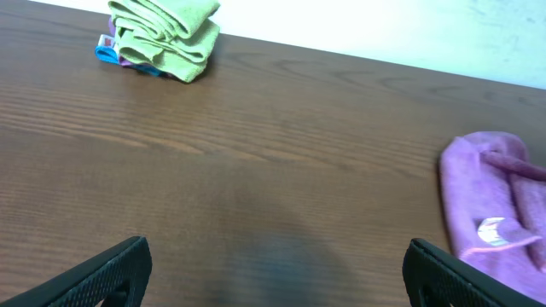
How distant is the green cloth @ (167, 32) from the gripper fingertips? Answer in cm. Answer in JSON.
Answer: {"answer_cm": 35.9}
